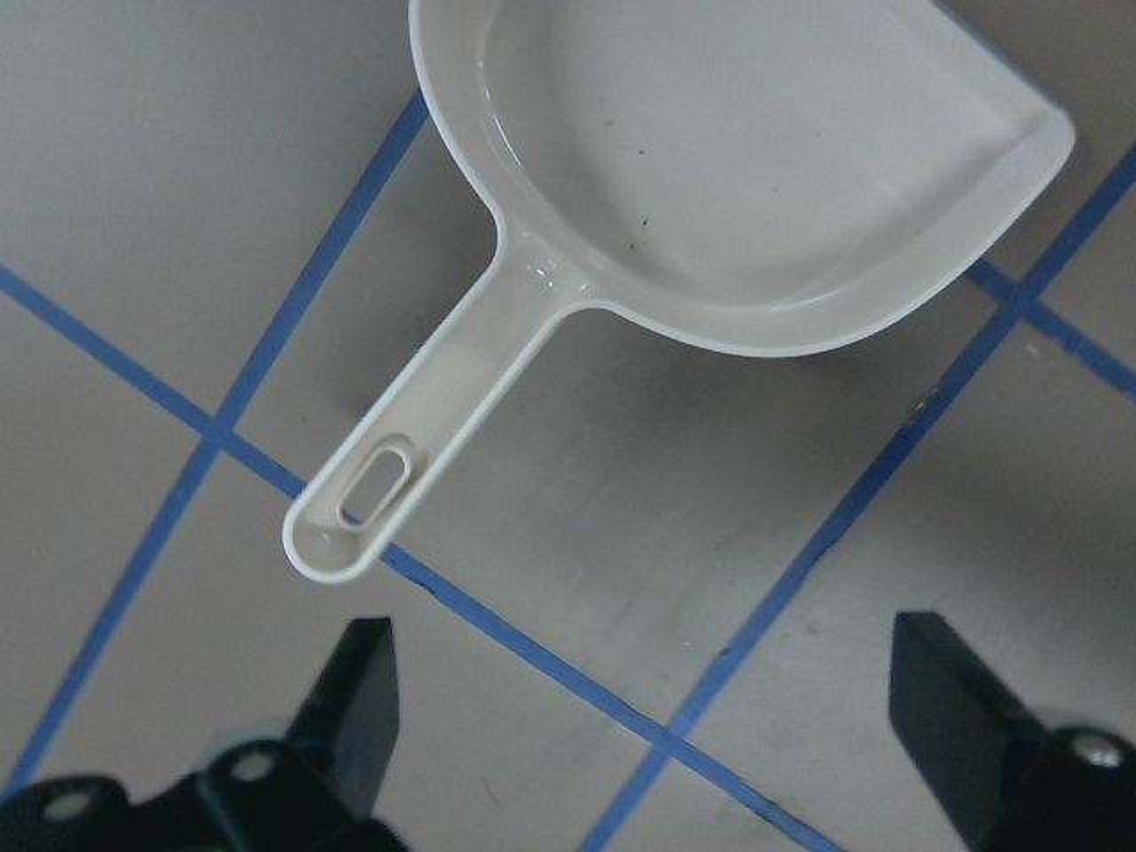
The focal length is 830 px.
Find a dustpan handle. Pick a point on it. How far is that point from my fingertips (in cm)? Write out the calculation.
Where the fingertips would meet: at (641, 625), depth: about 15.9 cm
Dustpan handle: at (467, 364), depth: about 27.5 cm
Ahead = object depth - fingertip depth = 27.5 - 15.9 = 11.6 cm
Right of the fingertips: about -4.9 cm
Down from the fingertips: about -5.8 cm
Distance = sqrt(ahead^2 + right^2 + down^2) = sqrt(11.6^2 + (-4.9)^2 + (-5.8)^2) = 13.9 cm
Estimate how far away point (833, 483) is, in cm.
34.5
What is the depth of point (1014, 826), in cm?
7.7
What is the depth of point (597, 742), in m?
0.37
